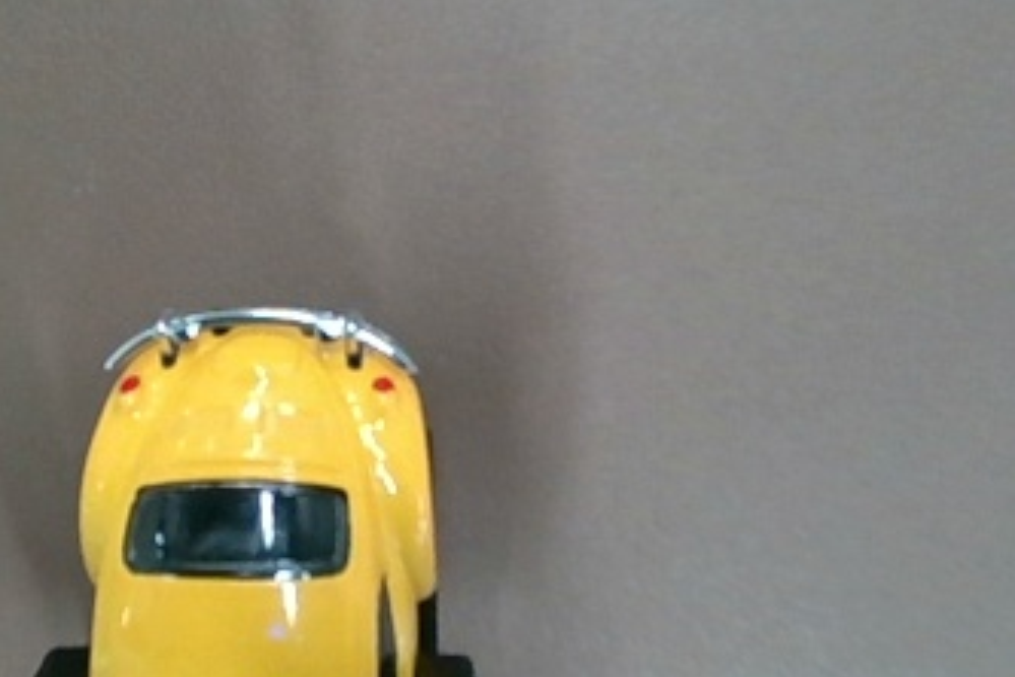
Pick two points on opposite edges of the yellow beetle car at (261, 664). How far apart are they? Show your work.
Actual size ≈ 3.8 cm
Edge pixels: (92, 664), (413, 664)
Apparent size = 413 - 92 = 321 px
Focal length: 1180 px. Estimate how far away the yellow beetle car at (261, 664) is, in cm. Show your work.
Distance from the camera = focal length × actual size / apparent size = 1180 × 3.8 / 321 = 14.0 cm
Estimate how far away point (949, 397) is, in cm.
16.5
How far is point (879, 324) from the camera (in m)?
0.165
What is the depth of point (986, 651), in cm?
16.9
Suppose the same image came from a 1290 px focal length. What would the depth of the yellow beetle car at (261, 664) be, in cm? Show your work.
Distance from the camera = focal length × actual size / apparent size = 1290 × 3.8 / 321 = 15.3 cm
